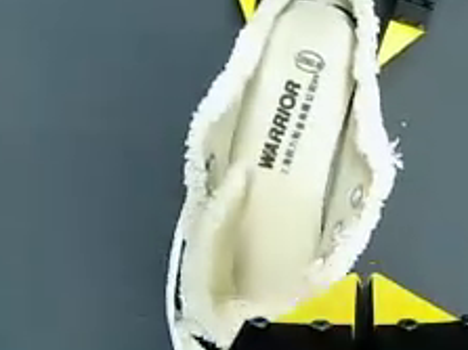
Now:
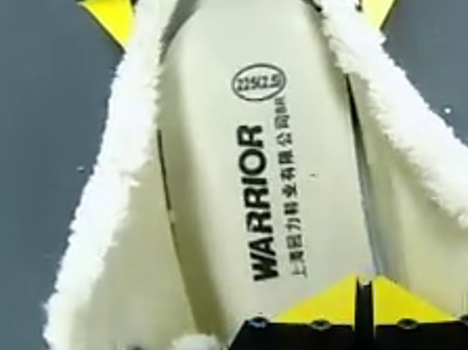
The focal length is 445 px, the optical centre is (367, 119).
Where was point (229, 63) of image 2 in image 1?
[299, 44]
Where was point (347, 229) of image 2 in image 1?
[318, 162]
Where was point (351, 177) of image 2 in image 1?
[332, 137]
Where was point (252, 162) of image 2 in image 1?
[287, 102]
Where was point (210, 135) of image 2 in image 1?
[272, 76]
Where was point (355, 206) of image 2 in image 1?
[327, 152]
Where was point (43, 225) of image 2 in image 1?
[130, 88]
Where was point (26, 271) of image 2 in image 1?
[101, 111]
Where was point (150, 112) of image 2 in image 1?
[253, 60]
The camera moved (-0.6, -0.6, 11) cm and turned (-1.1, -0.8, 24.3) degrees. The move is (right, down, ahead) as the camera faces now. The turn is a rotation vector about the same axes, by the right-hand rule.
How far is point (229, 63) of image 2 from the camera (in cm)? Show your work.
Same point in image 1: (299, 44)
Lens distortion: too large to triangulate
Depth ≈ 13.7 cm
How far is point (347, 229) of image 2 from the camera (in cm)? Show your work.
Same point in image 1: (318, 162)
Lens distortion: small
Corrected for the turn = (318, 162) rotated by (1.1, 0.8, -24.3) degrees = (344, 169)
Parallax in y = 169 − 229 = -60 px
Pixels from centre = 169 − 119 = 50 px
Depth = (focal length × move down − pixels from centre × move ahead) ÷ parallax = (445 × (-0.6) − 50 × 11) ÷ (-60) = (-267 − 550) ÷ (-60) = -817 ÷ (-60) = 13.6 cm
